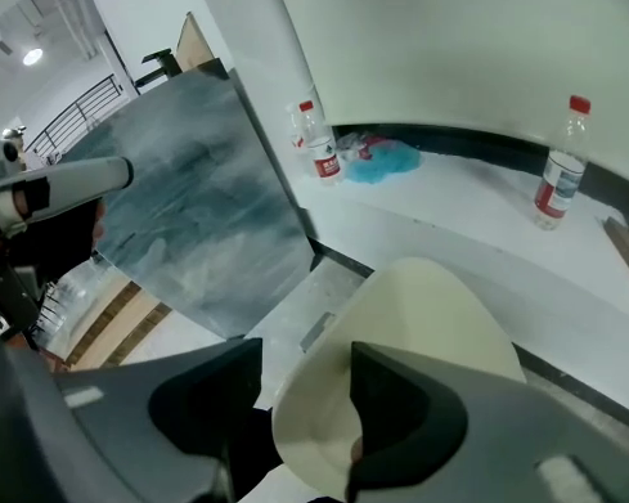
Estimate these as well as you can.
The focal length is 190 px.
| viewer distance to the spot at (430, 161) | 17.6 inches |
| the spot at (340, 156) camera distance | 23.4 inches |
| range to the spot at (207, 109) | 14.1 inches |
| depth at the spot at (264, 100) | 17.2 inches |
| excess range of the spot at (368, 251) relative to the spot at (392, 79) | 9.7 inches |
| the spot at (243, 251) observed depth | 23.0 inches |
